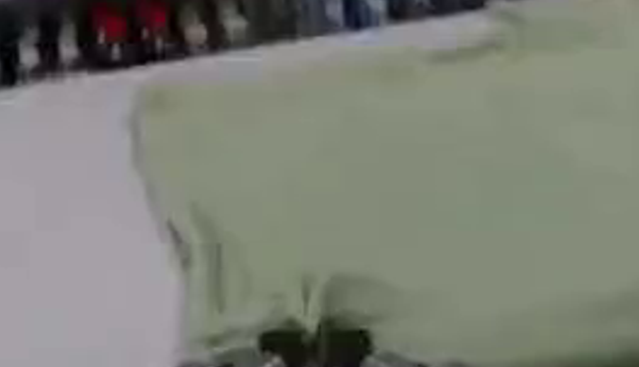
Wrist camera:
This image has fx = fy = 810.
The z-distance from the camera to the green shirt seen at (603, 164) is 0.470 meters.
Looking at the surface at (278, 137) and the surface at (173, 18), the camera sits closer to the surface at (278, 137).
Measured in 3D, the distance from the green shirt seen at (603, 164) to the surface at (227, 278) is 0.228 meters.
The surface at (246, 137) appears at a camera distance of 0.526 meters.
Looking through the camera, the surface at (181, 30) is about 1.417 meters away.
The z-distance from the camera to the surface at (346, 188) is 0.465 meters.
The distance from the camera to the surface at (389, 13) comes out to 1.504 meters.
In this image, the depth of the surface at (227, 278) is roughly 0.397 meters.
